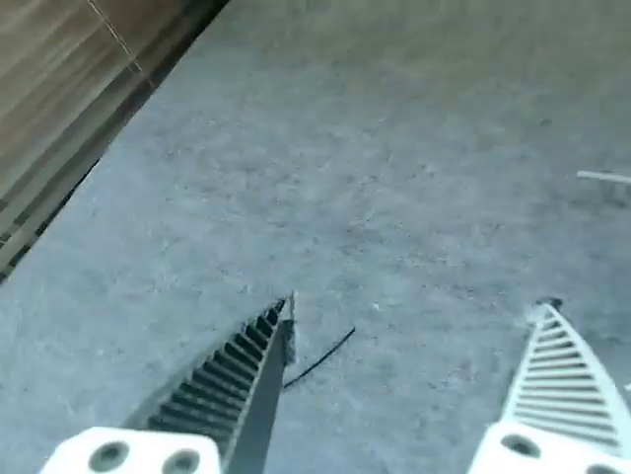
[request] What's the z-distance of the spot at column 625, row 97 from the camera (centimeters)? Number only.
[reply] 28.7
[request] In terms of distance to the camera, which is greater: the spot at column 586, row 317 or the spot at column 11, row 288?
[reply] spot at column 11, row 288
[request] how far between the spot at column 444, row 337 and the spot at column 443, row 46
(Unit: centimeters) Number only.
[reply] 23.5
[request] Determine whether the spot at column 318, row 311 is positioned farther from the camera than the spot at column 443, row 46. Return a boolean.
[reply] False
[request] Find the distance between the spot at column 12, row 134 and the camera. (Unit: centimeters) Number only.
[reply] 38.8
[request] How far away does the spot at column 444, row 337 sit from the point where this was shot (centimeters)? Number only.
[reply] 25.0
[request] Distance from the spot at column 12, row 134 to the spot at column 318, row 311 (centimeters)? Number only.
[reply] 31.8
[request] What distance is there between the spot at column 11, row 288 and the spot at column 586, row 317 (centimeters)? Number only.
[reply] 42.0
